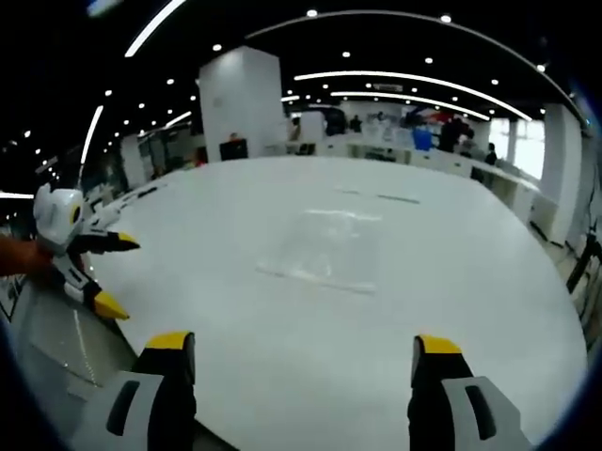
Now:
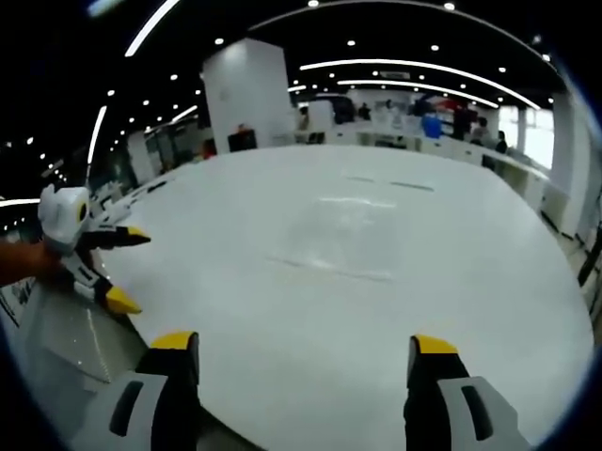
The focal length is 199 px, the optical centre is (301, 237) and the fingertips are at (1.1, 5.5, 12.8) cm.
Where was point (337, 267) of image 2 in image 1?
[324, 279]
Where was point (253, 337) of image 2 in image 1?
[241, 345]
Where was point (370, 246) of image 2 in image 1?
[356, 258]
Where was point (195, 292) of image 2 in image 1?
[183, 299]
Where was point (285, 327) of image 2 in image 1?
[272, 336]
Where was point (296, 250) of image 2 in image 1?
[284, 261]
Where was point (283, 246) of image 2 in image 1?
[271, 257]
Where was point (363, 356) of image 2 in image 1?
[351, 365]
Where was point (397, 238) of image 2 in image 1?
[383, 250]
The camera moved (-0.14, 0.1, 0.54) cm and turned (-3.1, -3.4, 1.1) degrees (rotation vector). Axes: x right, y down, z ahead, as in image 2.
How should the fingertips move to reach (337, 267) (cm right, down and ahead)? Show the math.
In image 1: (324, 279)
Lens distortion: small
Corrected for the turn = (324, 279) rotated by (3.1, 3.4, -1.1) degrees = (336, 268)
Shift in x = 336 - 337 = -1 px, too small to triangulate
Depth by eye ~ 24.9 cm
Right of the camera = (x - centre x) * depth / focal length = (337 - 301) * 24.9 / 199 = 4.5 cm
Down from the camera = (y - centre y) * depth / focal length = (267 - 237) * 24.9 / 199 = 3.8 cm
From the fingertips = (right, down, depth) - fingertips = (4.5, 3.8, 24.9) - (1.1, 5.5, 12.8) = (3.4, -1.7, 12.1) cm
Would the fingertips close on that exact spot? no
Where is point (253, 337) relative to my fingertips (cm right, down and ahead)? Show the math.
In image 1: (241, 345)
Lens distortion: too large to triangulate
Depth by eye ~ 17.6 cm
Right of the camera ~ -4.8 cm
Down from the camera ~ 9.9 cm
From the fingertips = (right, down, depth) - fingertips = (-4.8, 9.9, 17.6) - (1.1, 5.5, 12.8) = (-5.9, 4.4, 4.8) cm
Would the fingertips close on that exact spot? no
